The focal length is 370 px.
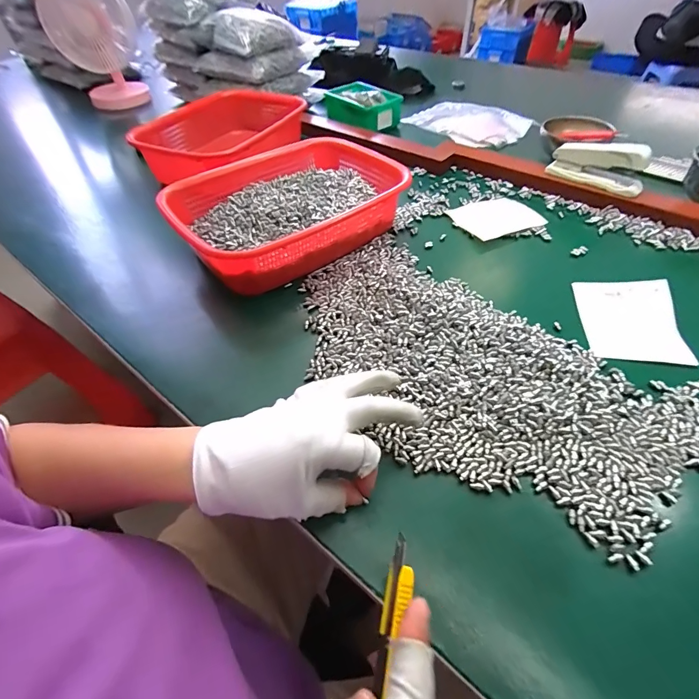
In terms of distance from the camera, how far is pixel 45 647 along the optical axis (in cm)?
17.3

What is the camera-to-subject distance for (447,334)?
0.369m

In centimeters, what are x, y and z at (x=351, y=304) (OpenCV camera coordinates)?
(0.2, -5.0, 41.5)

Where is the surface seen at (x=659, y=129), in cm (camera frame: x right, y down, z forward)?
(69.8, -49.6, 83.7)

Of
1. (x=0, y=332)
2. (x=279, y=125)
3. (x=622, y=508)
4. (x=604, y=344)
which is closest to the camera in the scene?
(x=622, y=508)

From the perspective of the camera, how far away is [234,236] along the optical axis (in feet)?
1.415

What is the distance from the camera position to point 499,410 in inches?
12.36

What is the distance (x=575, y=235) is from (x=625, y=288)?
12.4cm

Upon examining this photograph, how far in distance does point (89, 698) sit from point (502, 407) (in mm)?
308

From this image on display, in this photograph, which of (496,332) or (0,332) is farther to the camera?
(0,332)

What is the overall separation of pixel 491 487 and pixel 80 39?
43.78 inches

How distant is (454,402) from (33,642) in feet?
0.964

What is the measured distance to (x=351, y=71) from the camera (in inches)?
39.29

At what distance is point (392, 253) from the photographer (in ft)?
1.569

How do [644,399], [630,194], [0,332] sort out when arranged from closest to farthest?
[644,399] < [630,194] < [0,332]

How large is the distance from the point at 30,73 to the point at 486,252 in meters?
1.416

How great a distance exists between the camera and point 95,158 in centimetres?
113.3

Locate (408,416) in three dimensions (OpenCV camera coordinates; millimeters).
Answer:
(44, 50, 277)

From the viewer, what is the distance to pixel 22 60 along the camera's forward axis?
3.465 feet

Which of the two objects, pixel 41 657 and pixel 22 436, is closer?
pixel 41 657

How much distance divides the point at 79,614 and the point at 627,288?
0.538 metres

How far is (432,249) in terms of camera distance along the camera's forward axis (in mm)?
490
